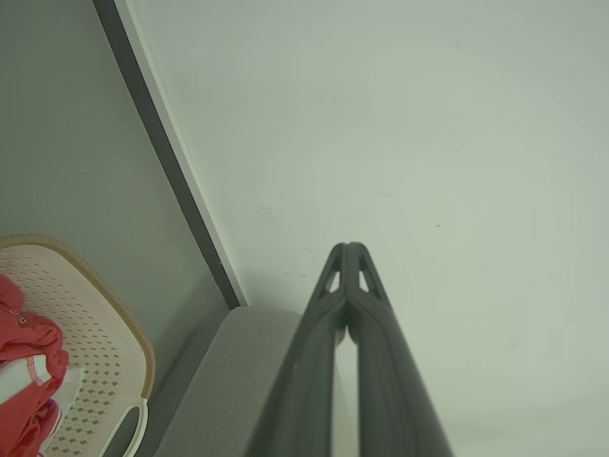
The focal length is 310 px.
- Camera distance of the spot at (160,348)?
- approx. 69.4 cm
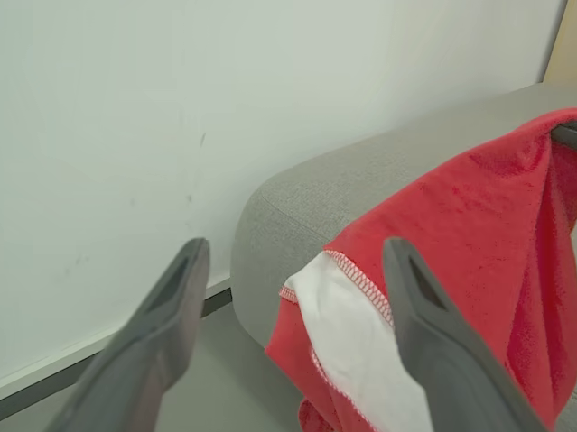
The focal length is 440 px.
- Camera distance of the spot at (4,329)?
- approx. 60.2 cm
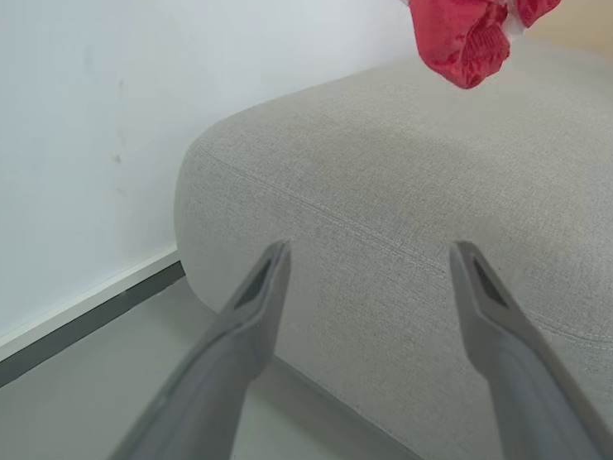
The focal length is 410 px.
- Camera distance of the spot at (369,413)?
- approx. 41.5 cm
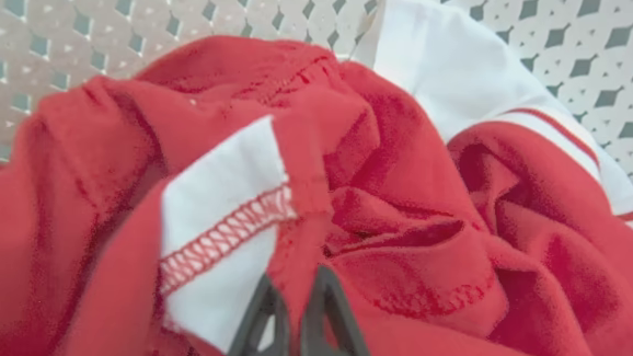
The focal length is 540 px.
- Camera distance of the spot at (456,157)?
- approx. 16.8 cm
